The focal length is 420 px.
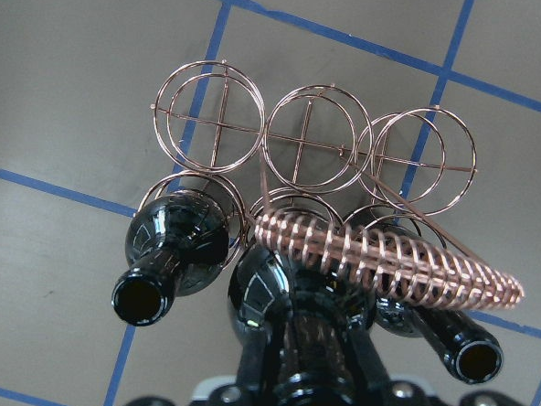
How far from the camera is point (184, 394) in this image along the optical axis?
0.478 meters

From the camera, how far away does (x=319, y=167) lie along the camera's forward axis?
1.462ft

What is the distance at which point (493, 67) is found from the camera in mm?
435

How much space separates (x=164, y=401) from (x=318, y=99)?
0.372m

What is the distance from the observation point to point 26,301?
1.505ft

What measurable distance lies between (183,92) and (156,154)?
0.070 m

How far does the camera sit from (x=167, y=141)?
0.439 metres

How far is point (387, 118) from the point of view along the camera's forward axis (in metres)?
0.438

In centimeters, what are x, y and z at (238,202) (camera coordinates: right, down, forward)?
(-2.9, 0.0, 38.4)

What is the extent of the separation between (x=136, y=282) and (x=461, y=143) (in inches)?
14.82

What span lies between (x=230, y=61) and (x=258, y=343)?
34.4cm

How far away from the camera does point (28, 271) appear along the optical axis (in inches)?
17.88

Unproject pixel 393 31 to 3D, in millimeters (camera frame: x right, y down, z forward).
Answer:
(126, -176, 428)

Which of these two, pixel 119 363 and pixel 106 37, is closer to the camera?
pixel 106 37

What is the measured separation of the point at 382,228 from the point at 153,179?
237 millimetres

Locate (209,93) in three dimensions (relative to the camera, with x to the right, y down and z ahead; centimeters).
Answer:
(-6.2, -11.2, 43.2)

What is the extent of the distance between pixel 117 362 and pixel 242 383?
1.343 ft

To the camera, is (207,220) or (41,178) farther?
(41,178)

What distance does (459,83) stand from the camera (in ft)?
1.433

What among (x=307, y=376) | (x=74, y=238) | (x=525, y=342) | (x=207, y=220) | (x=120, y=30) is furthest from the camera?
(x=525, y=342)

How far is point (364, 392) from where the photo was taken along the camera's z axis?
113 mm

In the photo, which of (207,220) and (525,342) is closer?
(207,220)

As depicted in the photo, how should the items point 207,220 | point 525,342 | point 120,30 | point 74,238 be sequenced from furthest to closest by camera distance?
point 525,342
point 74,238
point 120,30
point 207,220
